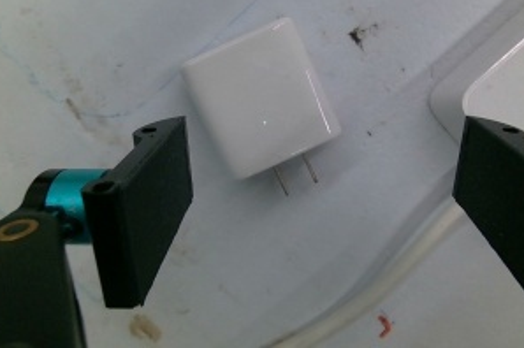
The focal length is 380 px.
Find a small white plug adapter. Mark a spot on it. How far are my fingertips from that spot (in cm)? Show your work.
Where the fingertips would meet: at (322, 162), depth ≈ 11.4 cm
Small white plug adapter: at (268, 115), depth ≈ 14.9 cm
Forward = object depth − fingertip depth = 14.9 − 11.4 = 3.5 cm
Right of the fingertips ≈ -1.8 cm
Down from the fingertips ≈ -1.6 cm
Total distance = √(forward² + right² + down²) = √(3.5² + (-1.8)² + (-1.6)²) = 4.2 cm
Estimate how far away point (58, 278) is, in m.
0.054
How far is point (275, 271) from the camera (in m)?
0.175
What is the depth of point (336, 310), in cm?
17.8
